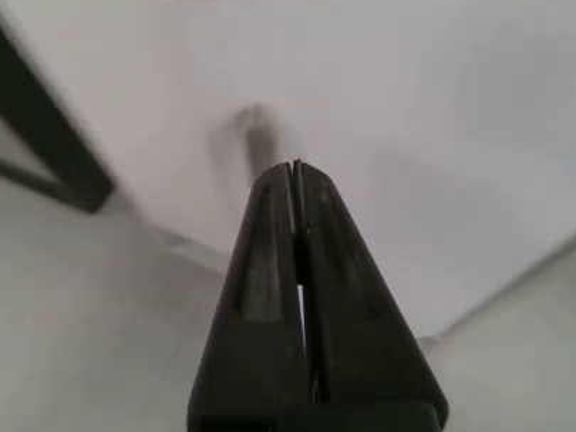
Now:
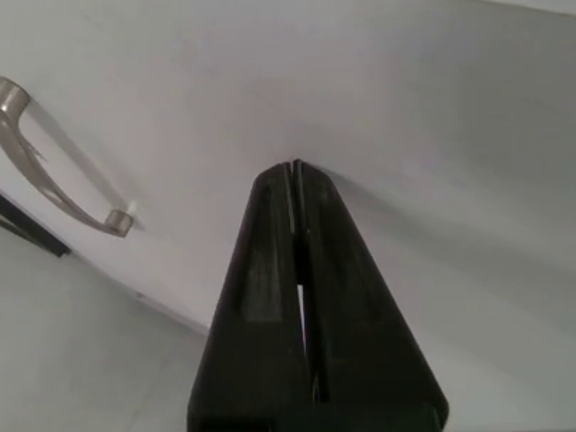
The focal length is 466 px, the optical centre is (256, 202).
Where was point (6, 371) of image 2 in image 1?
[53, 319]
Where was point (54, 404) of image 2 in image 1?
[103, 345]
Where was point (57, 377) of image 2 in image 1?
[103, 321]
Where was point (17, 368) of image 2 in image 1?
[64, 316]
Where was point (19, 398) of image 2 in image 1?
[68, 342]
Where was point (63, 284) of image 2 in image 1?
[100, 240]
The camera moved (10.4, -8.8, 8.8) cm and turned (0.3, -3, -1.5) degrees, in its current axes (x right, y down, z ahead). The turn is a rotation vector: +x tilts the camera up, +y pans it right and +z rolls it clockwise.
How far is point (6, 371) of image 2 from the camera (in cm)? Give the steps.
Same point in image 1: (53, 319)
Lens distortion: small
Corrected for the turn = (53, 319) rotated by (-0.3, 3, 1.5) degrees = (78, 314)
Parallax in x = 78 − 6 = 72 px
Pixels from centre = 78 − 256 = -178 px
Depth = (focal length × move right − pixels from centre × move ahead) ÷ parallax = (466 × 10.4 − (-178) × 8.8) ÷ 72 = (4846.4 − (-1566.4)) ÷ 72 = 6412.8 ÷ 72 = 89.1 cm
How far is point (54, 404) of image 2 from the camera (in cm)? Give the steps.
Same point in image 1: (103, 345)
Lens distortion: small
Corrected for the turn = (103, 345) rotated by (-0.3, 3, 1.5) degrees = (126, 342)
Parallax in x = 126 − 54 = 72 px
Pixels from centre = 126 − 256 = -130 px
Depth = (focal length × move right − pixels from centre × move ahead) ÷ parallax = (466 × 10.4 − (-130) × 8.8) ÷ 72 = (4846.4 − (-1144)) ÷ 72 = 5990.4 ÷ 72 = 83.2 cm
